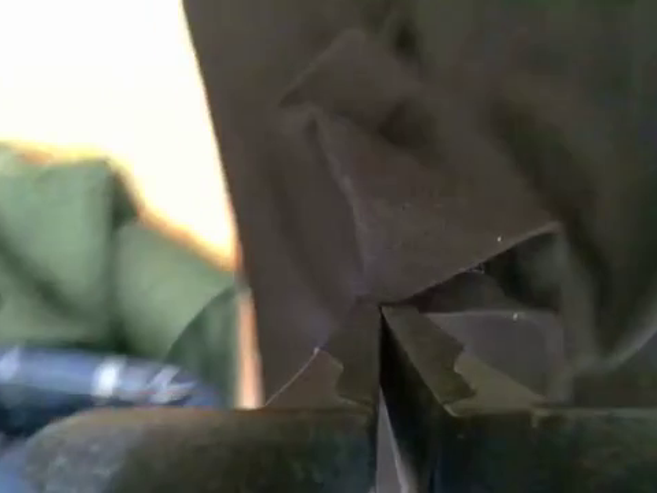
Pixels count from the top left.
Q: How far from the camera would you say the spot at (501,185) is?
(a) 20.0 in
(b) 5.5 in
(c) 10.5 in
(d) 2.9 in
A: (b)
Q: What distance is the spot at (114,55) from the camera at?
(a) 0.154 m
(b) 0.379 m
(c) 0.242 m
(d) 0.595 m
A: (a)
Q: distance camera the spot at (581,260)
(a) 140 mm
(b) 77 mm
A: (a)
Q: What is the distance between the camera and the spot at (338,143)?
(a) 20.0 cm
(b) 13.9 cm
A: (b)
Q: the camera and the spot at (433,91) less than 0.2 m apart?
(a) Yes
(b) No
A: (a)
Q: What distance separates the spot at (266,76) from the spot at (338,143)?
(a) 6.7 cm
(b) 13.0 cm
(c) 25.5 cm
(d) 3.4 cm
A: (d)
